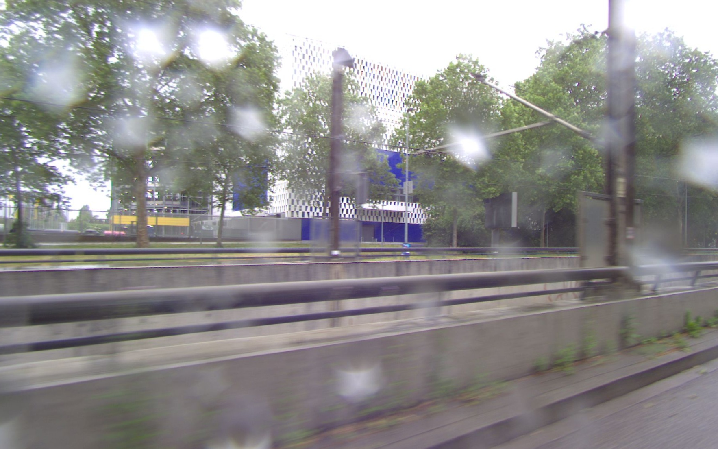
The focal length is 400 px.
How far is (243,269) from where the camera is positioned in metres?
10.2

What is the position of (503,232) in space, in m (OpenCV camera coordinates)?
(18.55, 1.05, 51.42)

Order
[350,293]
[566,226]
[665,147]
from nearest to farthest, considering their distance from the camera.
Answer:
[350,293]
[665,147]
[566,226]

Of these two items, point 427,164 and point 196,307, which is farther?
point 427,164

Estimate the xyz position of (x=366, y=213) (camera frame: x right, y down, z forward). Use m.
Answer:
(1.17, -1.53, 59.88)

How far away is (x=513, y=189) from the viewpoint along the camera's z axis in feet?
110

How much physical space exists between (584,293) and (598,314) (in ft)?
0.93

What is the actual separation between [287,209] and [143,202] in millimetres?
25051

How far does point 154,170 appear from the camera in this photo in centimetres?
2980

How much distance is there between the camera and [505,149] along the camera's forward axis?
31.7m

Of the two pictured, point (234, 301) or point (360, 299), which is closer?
point (234, 301)

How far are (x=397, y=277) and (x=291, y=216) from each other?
140 ft

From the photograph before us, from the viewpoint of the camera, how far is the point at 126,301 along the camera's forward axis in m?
8.77

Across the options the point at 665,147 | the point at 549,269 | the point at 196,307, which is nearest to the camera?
the point at 196,307

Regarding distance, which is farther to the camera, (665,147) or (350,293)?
(665,147)

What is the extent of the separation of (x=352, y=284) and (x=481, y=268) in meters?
5.80

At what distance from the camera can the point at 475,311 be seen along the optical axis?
14.9 m

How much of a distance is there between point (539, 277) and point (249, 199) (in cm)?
2609

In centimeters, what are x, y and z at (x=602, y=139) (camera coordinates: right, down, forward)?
(330, -111, 547)

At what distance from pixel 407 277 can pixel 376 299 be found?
56.1 inches

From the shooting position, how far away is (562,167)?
35.2m

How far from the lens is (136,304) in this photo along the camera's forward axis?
889 centimetres

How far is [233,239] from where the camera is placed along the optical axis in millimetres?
48559
